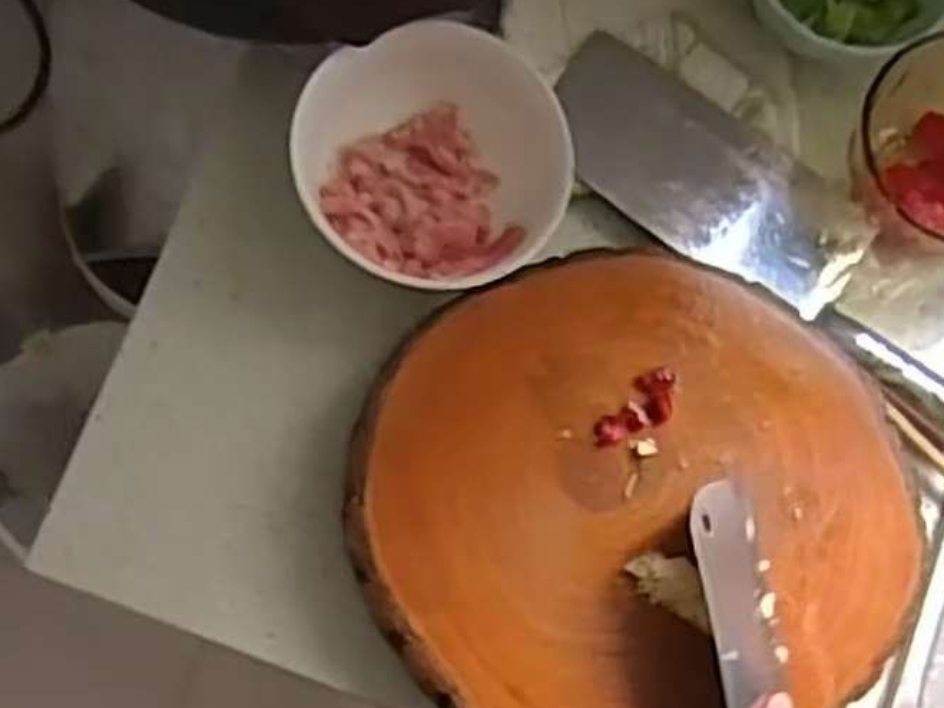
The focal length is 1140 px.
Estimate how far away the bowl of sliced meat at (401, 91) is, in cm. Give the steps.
Edge pixels: (288, 150), (573, 150)
Actual size: about 15.8 cm
Size in the image = 573 - 288 = 285 px
Distance = focal length * actual size / size in the image = 1140 * 15.8 / 285 = 63.2 cm
